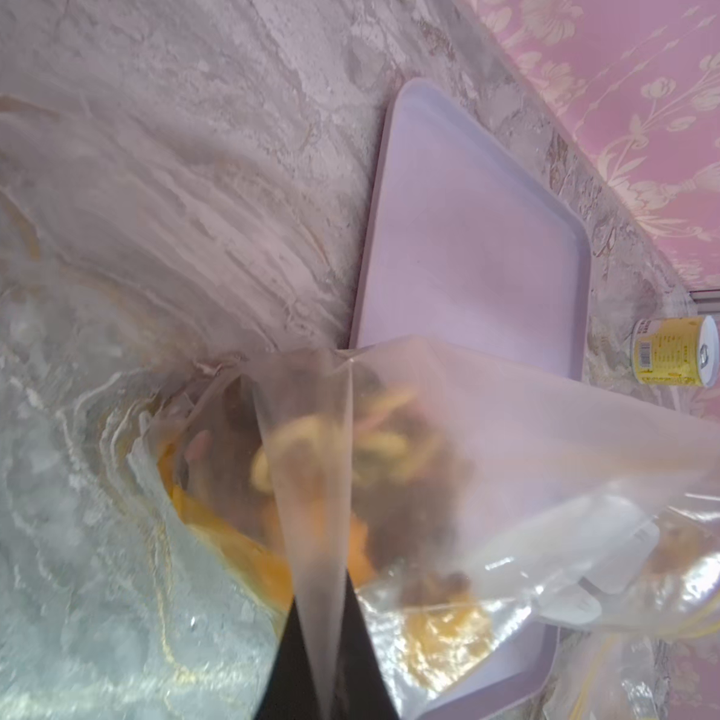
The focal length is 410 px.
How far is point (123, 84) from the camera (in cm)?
16.6
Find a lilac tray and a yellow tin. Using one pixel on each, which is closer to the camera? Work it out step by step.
Lilac tray: at (477, 262), depth ≈ 29.9 cm
Yellow tin: at (674, 346), depth ≈ 44.6 cm
Depths: 29.9 < 44.6
Closer to the camera: lilac tray
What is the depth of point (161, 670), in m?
0.174
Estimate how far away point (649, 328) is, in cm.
47.4
